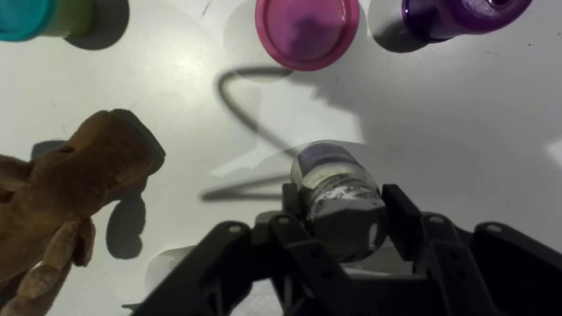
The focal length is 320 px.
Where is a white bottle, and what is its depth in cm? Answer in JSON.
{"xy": [344, 206], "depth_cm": 14.9}
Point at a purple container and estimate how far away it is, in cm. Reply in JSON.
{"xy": [437, 19], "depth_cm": 17.0}
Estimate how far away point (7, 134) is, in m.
0.227
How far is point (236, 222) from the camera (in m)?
0.121
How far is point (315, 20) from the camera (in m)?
0.161
